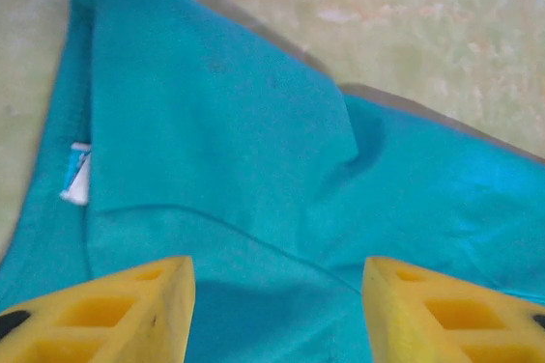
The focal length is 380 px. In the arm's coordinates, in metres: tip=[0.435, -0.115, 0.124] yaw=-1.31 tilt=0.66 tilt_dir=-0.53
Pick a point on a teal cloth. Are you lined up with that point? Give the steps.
Teal cloth: at (233, 157)
Spot straight below the gripper: (182, 184)
Error right in the picture ≈ 0.023 m
Error up in the picture ≈ 0.012 m
Picture right, in the arm's axes = (cos(yaw), sin(yaw)) = (cos(-1.31), sin(-1.31)) = (0.258, -0.966)
Picture up, in the arm's axes = (-sin(yaw), cos(yaw)) = (0.966, 0.258)
Move = error right * picture right + error up * picture up = 0.023 * (0.258, -0.966) + 0.012 * (0.966, 0.258) = (0.018, -0.019) m
New position = tip + move = (0.435, -0.115) + (0.018, -0.019) = (0.453, -0.134) m
Length of the move = sqrt(0.018^2 + (-0.019)^2) = 0.026 m
Lined up (within 0.02 m)? 0.026 >= 0.02, so no
